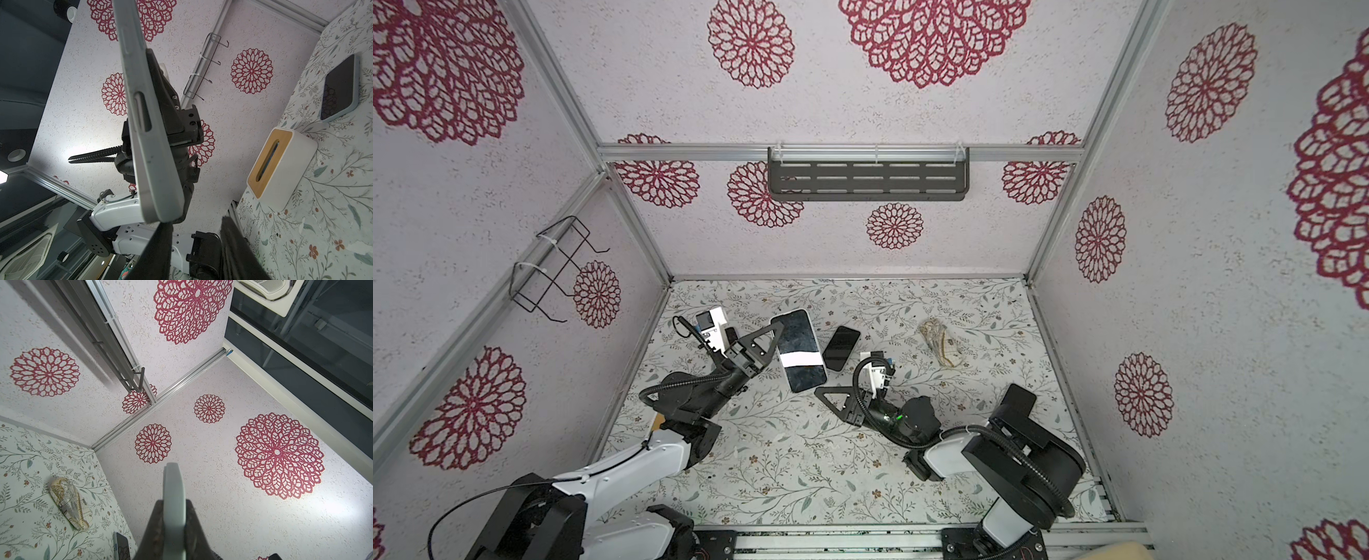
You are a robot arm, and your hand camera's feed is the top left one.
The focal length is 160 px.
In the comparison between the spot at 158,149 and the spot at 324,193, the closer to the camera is the spot at 158,149.
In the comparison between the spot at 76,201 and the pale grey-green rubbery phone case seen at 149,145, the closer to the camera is the pale grey-green rubbery phone case seen at 149,145.
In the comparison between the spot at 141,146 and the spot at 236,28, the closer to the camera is the spot at 141,146.
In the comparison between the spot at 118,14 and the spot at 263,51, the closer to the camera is the spot at 118,14.
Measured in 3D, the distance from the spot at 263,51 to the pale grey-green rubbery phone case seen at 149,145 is 72.7 centimetres.
